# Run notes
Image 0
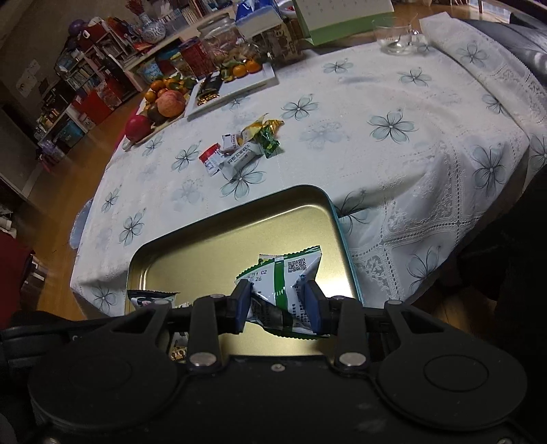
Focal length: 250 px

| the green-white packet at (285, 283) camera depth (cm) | 13.4 |
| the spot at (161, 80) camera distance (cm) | 69.1 |
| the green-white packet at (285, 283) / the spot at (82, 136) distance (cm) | 364.7 |
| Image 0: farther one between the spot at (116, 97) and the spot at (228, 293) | spot at (116, 97) |
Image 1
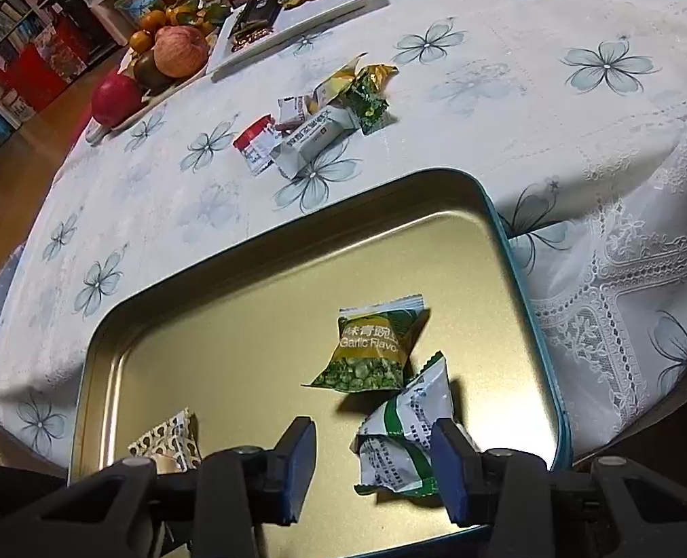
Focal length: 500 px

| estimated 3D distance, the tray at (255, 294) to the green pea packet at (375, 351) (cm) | 12.7 |
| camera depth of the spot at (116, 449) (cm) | 32.5 |
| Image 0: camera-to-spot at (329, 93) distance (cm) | 44.3 |
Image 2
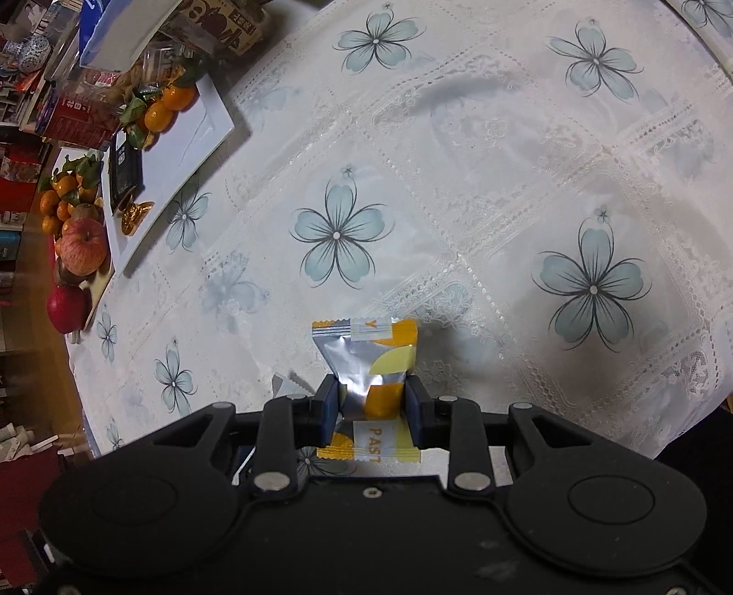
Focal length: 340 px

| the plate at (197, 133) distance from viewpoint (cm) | 30.0 |
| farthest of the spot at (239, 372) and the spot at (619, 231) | spot at (239, 372) |
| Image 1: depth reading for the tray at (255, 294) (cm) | 34.5 |
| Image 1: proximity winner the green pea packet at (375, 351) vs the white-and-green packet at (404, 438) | white-and-green packet |
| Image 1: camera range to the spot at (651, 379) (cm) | 25.1 |
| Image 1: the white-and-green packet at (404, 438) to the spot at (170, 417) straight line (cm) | 18.4 |
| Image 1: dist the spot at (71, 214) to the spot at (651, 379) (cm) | 66.5 |
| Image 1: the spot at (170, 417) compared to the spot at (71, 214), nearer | spot at (170, 417) |
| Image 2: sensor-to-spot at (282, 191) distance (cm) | 26.3 |
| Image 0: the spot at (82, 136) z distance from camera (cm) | 244.7 |
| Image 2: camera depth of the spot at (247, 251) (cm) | 27.6 |
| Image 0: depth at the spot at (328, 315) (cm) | 9.3 |
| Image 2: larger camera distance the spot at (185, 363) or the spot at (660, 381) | spot at (185, 363) |
